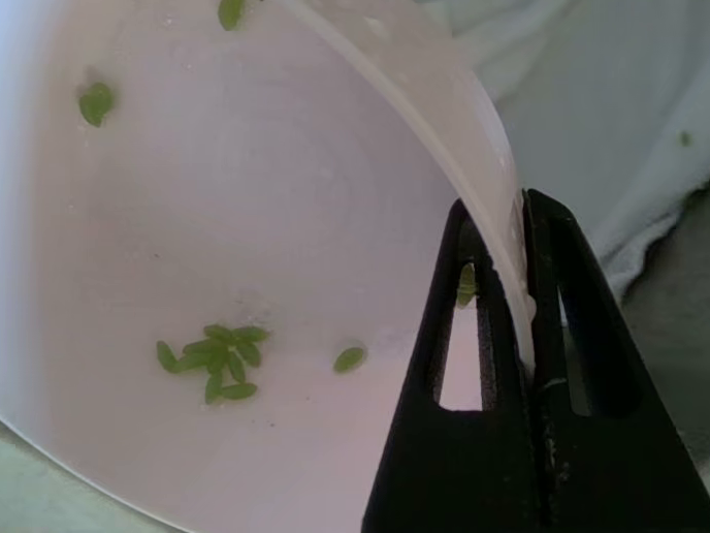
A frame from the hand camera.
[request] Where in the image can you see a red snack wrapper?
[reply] not found
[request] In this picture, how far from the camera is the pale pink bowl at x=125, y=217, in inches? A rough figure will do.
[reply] 8
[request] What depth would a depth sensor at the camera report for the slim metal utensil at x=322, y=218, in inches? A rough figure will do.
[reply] slim metal utensil not found
